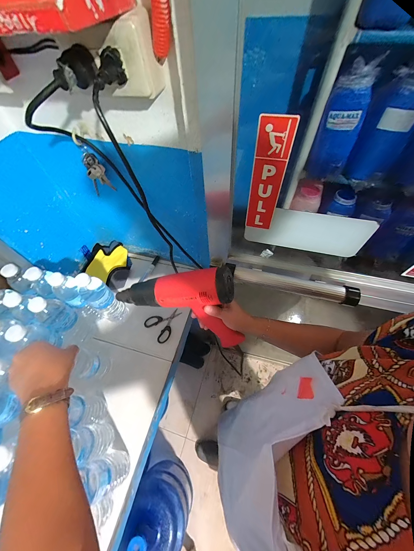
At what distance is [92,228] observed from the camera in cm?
70.0

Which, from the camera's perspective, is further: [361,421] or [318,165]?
[318,165]

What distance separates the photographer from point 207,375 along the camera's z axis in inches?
52.22

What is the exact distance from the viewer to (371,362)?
0.244 m

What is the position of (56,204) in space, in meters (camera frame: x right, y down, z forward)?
(-0.421, -0.199, 0.587)

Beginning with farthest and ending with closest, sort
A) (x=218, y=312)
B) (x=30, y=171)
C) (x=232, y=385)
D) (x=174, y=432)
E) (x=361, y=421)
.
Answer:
1. (x=232, y=385)
2. (x=174, y=432)
3. (x=30, y=171)
4. (x=218, y=312)
5. (x=361, y=421)

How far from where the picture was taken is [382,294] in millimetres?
494

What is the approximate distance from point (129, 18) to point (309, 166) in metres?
1.239

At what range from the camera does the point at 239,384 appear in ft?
4.275

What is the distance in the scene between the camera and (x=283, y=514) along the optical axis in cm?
18.6

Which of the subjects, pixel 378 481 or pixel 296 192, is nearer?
pixel 378 481

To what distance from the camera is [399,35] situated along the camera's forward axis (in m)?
0.774

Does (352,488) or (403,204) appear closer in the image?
(352,488)

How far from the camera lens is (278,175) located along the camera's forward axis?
1.096ft

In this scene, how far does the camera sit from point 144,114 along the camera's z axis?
36.0cm

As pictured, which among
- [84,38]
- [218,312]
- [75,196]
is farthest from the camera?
[75,196]

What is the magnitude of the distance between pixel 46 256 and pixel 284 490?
0.705 metres

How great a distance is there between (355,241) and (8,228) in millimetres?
747

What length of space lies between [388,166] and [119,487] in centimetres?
169.2

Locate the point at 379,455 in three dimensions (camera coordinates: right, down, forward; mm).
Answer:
(140, 146, 170)

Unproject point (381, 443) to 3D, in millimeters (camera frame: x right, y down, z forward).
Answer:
(147, 141, 176)

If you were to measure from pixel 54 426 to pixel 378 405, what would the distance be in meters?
0.349

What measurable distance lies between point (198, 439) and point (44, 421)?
116.4cm
